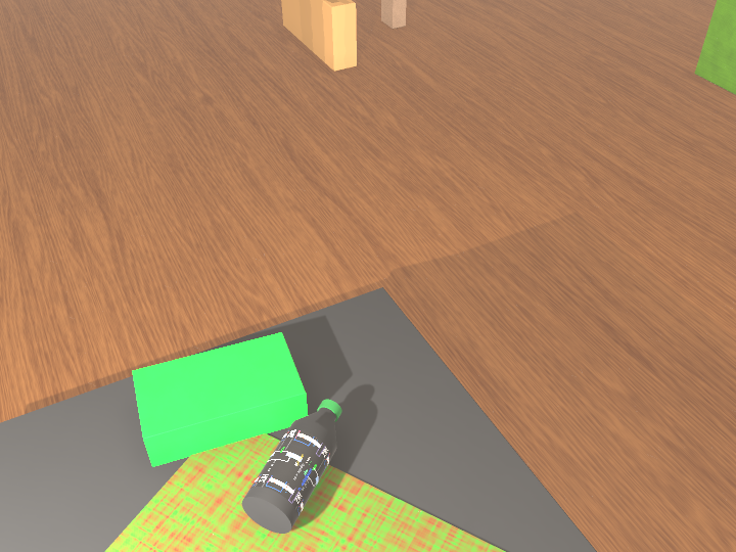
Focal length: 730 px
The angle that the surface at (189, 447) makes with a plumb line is 0°.
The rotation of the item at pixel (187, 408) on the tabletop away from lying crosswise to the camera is 20°.
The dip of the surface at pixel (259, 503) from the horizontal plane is 89°.
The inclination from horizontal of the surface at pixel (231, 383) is 0°.
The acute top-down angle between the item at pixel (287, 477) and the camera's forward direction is 24°.
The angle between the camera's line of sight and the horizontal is 41°.
